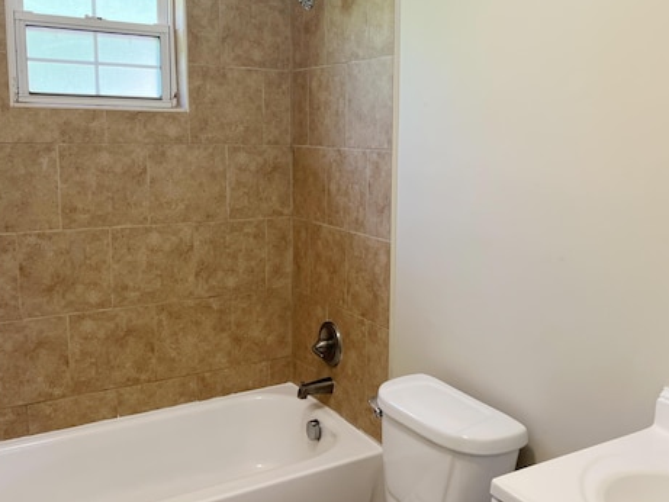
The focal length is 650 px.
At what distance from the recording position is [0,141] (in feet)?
7.93

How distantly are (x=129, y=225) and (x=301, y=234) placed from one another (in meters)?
0.71

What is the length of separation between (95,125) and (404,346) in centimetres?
145

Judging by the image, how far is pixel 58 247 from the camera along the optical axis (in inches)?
101

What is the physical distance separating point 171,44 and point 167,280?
98 cm

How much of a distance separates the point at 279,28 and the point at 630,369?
2.06 meters

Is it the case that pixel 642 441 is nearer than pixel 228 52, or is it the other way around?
pixel 642 441

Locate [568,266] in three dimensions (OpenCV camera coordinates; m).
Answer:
(0.58, 0.04, 1.58)

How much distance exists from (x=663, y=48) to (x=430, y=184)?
0.86 m

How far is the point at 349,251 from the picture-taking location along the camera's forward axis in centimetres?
253

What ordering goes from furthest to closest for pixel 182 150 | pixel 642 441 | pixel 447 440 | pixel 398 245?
pixel 182 150 → pixel 398 245 → pixel 447 440 → pixel 642 441

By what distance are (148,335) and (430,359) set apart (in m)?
1.27

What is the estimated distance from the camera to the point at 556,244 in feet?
5.26

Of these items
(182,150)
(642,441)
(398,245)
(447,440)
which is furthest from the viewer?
(182,150)

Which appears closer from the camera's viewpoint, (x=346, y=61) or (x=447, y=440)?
(x=447, y=440)

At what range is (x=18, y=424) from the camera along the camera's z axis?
2.62 meters

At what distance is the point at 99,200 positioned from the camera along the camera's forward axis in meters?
2.61

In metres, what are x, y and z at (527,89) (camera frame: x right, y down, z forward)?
(0.50, -0.42, 1.64)

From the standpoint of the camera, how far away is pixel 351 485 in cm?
237

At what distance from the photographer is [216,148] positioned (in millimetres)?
2781

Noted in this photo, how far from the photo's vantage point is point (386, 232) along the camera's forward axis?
7.47 feet

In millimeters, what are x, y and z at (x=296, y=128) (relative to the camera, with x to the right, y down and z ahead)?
(-165, -543, 2874)

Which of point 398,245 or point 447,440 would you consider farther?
point 398,245
